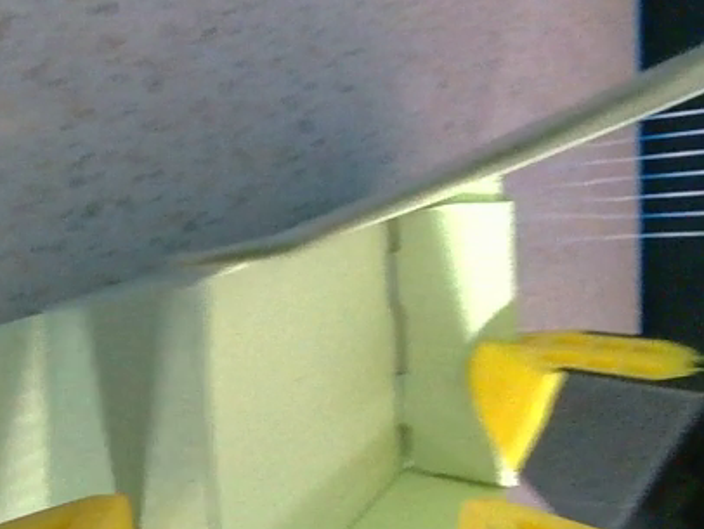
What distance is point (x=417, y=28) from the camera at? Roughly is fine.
Around 11 inches.
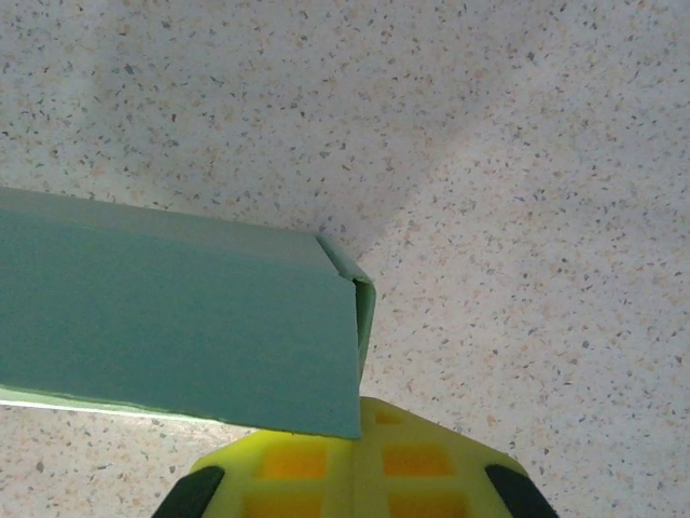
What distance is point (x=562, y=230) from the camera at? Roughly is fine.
Around 8 inches.
